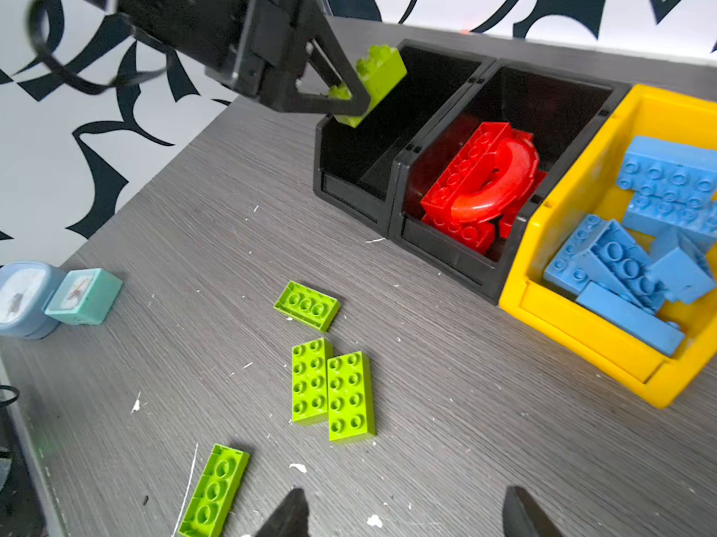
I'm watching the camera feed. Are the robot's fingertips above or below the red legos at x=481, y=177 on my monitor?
below
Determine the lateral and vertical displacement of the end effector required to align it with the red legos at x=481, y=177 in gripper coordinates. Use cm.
6.9 to the right, 4.6 up
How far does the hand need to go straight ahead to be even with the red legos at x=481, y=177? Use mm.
260
